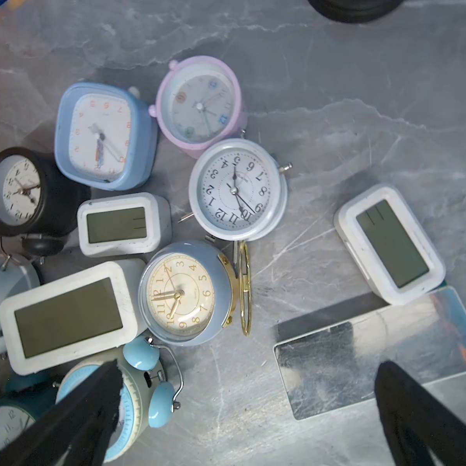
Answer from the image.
### Suppose the frame were flipped horizontally; would the white round clock at [236, 181] then be leftward of the black clock at [32, 199]?
[a] yes
[b] no
a

### Turned upside down, would this picture show the alarm clock at [106, 130] on the gripper's left?
[a] yes
[b] no
b

### If x-coordinates increased from the right edge toward the left edge, would the alarm clock at [106, 130] have a higher x-coordinate than the white round clock at [236, 181]?
[a] yes
[b] no
a

